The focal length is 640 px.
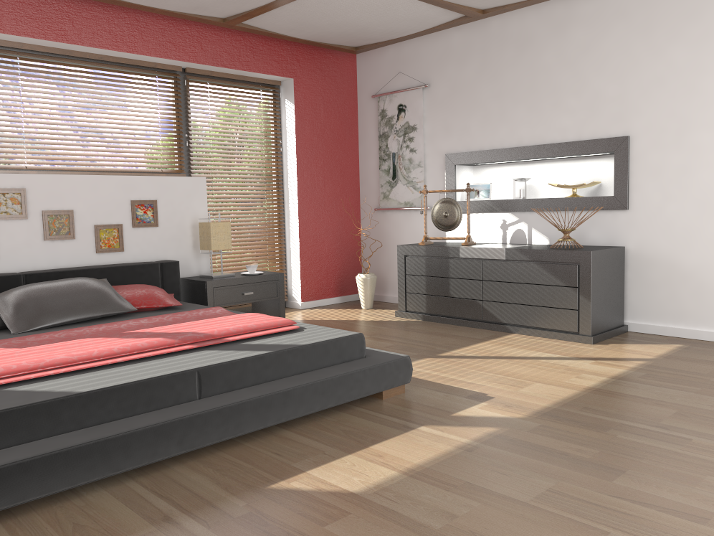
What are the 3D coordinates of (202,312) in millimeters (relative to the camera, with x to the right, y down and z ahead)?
(-886, 255, 3645)

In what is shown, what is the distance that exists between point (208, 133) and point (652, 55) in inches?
135

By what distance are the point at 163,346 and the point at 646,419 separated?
2.09 m

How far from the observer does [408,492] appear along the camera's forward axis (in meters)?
2.05

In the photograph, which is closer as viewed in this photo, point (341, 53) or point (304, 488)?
point (304, 488)

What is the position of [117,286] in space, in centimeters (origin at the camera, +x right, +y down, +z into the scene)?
(-154, 12, 408)

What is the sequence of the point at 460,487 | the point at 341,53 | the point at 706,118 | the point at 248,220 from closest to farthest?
the point at 460,487, the point at 706,118, the point at 248,220, the point at 341,53

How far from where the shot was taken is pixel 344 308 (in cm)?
587

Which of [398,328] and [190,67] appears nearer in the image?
[398,328]

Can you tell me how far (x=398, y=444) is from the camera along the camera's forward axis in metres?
2.47

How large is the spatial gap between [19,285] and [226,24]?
96.7 inches

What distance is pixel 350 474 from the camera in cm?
220

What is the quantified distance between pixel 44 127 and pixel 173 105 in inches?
40.3

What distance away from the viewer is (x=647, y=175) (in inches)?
171

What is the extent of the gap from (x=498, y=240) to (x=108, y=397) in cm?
370

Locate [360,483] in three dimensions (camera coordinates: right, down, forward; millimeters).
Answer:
(13, 722, 2127)

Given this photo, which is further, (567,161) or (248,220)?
(248,220)

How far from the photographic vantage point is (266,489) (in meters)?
2.10

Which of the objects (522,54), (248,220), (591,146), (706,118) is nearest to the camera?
(706,118)

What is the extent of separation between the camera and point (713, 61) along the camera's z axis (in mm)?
4000

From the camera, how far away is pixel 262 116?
5806mm

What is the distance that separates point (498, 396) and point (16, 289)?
2.68 meters

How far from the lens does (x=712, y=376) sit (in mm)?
3311
